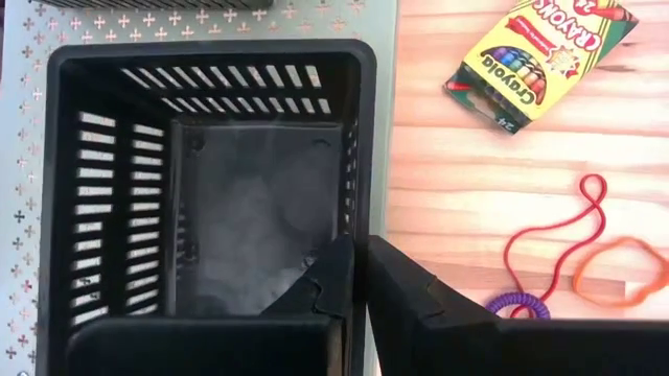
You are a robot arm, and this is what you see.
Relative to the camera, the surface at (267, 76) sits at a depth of 124 millimetres.
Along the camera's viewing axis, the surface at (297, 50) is 107 millimetres out.
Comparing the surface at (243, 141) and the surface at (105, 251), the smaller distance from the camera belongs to the surface at (105, 251).
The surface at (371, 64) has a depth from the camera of 105 millimetres.
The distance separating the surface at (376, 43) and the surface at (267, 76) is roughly 56 millimetres.
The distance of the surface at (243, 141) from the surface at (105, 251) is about 75 millimetres.
